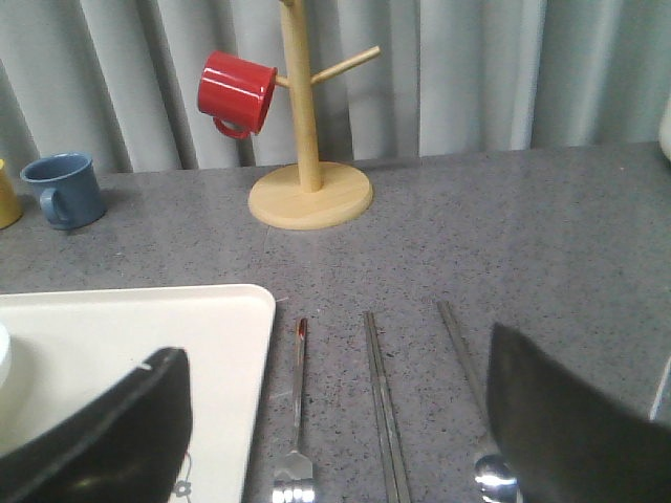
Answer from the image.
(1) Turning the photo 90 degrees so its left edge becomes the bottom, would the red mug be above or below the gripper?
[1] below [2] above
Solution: 1
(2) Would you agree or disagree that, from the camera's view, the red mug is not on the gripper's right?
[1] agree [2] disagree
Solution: 1
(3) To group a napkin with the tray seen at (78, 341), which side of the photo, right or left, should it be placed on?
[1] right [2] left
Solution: 2
